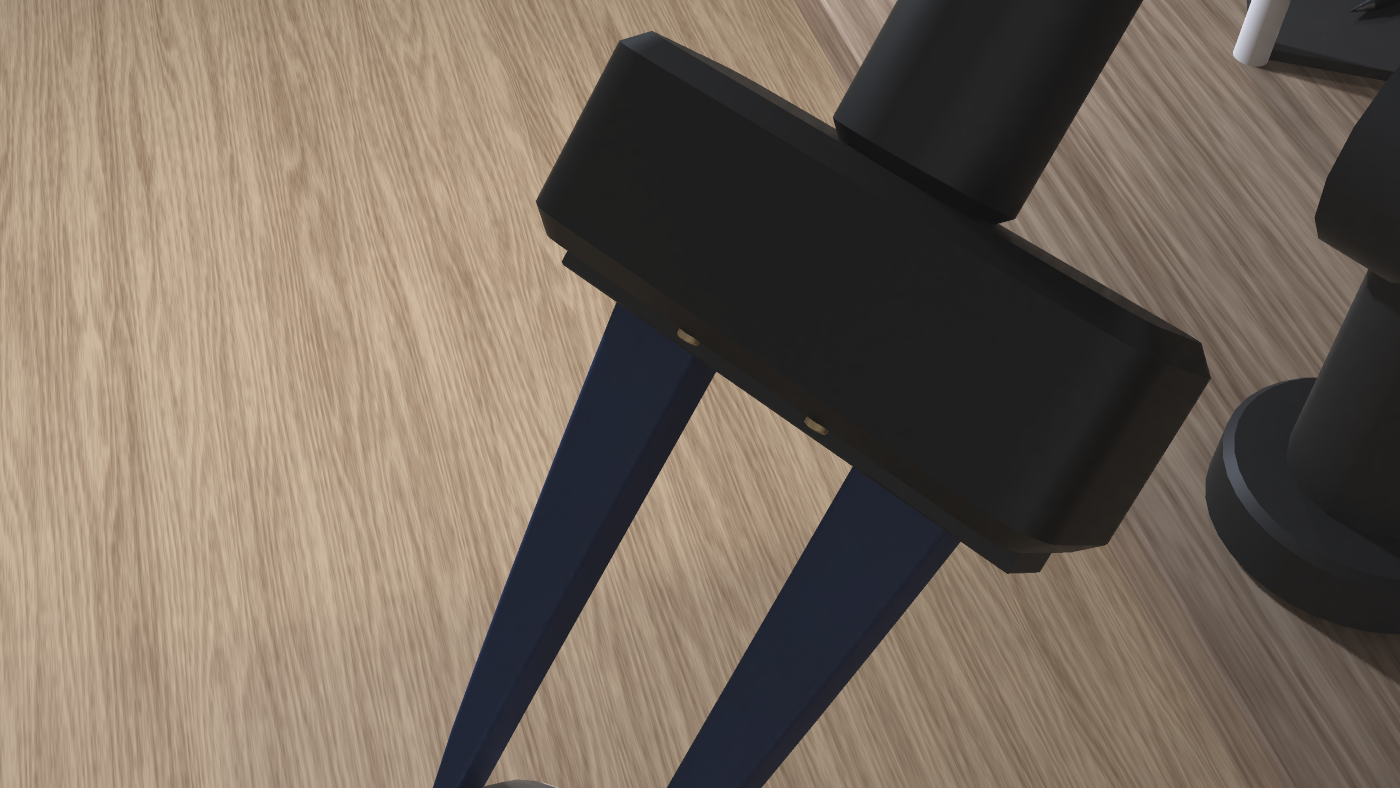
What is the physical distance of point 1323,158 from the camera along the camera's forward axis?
101.4 cm

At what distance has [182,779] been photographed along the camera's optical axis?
144.1 cm

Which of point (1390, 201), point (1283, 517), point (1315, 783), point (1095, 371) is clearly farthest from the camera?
point (1283, 517)

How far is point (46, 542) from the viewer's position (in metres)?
1.602

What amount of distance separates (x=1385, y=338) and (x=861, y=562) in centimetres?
43.7

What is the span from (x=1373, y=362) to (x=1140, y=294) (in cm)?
20.8

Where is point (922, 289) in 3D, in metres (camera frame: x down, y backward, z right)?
(-0.019, -0.320, 0.040)

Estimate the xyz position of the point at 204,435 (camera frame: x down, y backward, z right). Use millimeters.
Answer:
(40, -1713, -482)

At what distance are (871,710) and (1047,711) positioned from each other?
16.0cm

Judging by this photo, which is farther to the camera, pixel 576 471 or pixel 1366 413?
pixel 1366 413

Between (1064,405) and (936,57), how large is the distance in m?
0.071

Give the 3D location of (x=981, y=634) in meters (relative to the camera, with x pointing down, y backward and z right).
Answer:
(0.222, -1.626, 0.260)

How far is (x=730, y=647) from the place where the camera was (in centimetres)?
158.9

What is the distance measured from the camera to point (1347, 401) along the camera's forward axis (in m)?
0.731

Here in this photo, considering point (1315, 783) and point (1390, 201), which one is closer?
point (1390, 201)

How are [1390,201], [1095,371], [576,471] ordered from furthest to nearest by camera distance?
[1390,201] > [576,471] > [1095,371]

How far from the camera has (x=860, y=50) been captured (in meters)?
1.049

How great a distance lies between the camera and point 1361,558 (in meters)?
0.745

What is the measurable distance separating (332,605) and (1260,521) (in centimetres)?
101.0

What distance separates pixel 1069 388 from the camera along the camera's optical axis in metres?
0.305

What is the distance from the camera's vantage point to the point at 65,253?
188.0cm

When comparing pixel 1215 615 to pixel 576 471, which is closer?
pixel 576 471

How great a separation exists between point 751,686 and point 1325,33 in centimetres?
88.2
